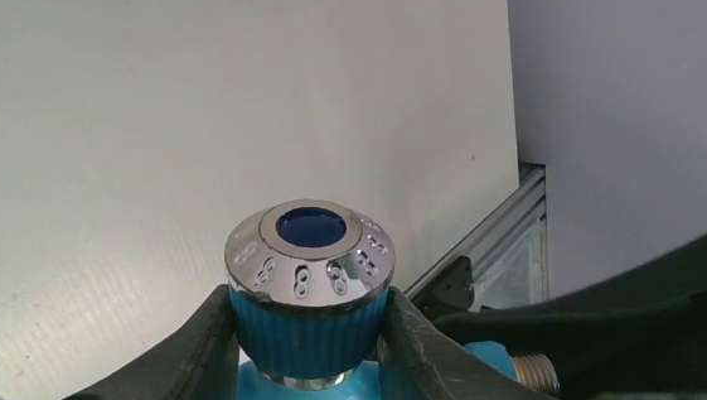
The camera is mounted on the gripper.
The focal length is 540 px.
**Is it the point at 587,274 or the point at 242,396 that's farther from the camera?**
the point at 587,274

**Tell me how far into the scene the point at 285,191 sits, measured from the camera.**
About 42.2 cm.

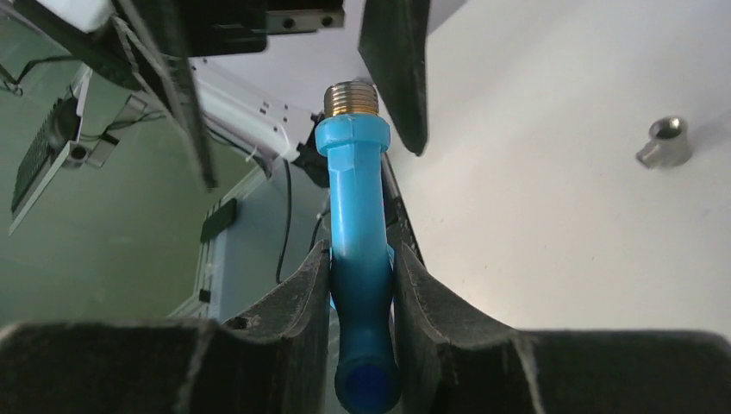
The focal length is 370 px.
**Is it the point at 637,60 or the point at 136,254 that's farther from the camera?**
the point at 136,254

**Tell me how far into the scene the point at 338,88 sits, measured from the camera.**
About 13.1 cm.

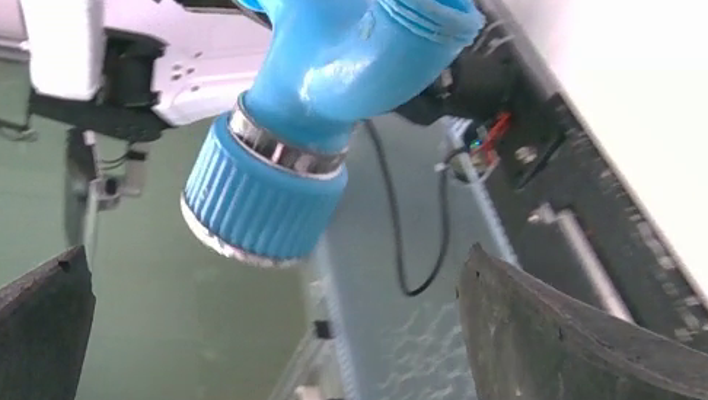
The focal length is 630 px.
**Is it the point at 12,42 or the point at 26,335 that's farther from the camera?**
the point at 12,42

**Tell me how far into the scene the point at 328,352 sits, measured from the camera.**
About 91.5 cm.

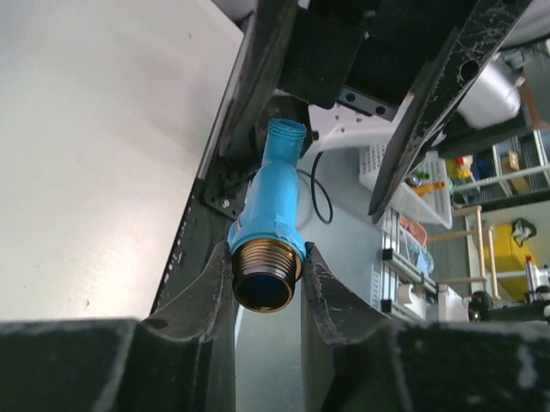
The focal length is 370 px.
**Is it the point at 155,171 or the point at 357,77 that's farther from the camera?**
the point at 155,171

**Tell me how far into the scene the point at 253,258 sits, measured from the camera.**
About 11.7 cm.

